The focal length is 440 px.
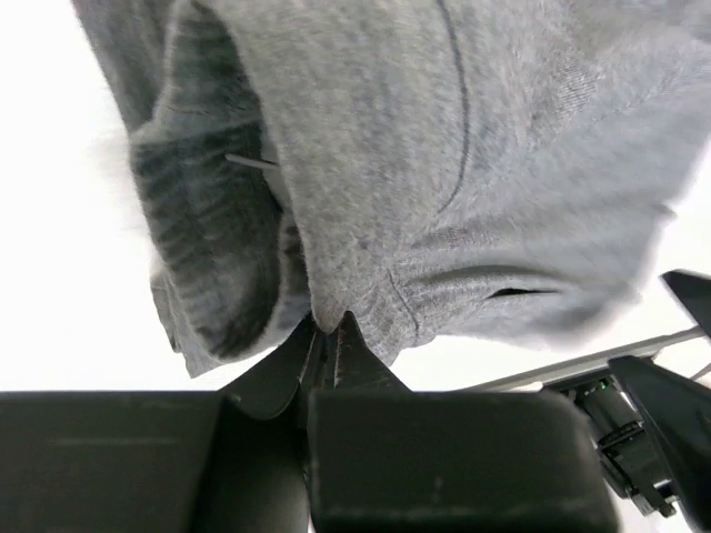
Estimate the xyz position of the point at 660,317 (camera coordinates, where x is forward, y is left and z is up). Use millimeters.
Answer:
(482, -350, -52)

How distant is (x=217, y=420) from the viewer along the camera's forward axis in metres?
0.037

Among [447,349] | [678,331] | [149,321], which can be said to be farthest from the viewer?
[678,331]

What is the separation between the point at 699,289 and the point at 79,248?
313mm

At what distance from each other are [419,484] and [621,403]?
0.609 m

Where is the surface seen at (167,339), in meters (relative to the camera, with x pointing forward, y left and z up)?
(0.242, 0.100, -0.038)

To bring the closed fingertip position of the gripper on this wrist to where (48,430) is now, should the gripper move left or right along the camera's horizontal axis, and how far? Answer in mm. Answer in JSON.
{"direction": "left", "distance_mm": 17}

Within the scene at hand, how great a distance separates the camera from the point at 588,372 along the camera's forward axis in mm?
526

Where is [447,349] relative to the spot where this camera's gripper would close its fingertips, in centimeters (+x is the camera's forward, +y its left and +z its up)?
(21.3, -8.8, -4.8)

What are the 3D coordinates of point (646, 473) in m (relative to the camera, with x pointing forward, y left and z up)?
(0.462, -0.320, -0.217)

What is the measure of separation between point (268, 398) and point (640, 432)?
0.575m

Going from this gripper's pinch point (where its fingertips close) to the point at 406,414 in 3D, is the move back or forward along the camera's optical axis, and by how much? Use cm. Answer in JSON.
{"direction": "back", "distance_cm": 11.7}

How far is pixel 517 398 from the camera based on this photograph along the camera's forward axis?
0.111 ft

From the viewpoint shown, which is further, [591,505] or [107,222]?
[107,222]

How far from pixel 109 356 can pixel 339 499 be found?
9.72 inches

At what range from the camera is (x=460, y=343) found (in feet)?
1.190

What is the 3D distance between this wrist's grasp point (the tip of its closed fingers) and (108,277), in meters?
0.116

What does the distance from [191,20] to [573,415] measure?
0.406 ft

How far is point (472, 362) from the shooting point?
1.314 feet

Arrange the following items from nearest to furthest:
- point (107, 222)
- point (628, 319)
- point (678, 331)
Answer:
point (107, 222)
point (628, 319)
point (678, 331)

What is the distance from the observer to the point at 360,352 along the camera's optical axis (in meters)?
0.102

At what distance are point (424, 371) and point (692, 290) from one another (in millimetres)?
202

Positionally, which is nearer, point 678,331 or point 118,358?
point 118,358

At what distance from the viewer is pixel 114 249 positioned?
0.623 feet

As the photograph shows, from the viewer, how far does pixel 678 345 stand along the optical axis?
0.580m

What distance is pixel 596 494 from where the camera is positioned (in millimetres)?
29

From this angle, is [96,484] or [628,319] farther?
[628,319]
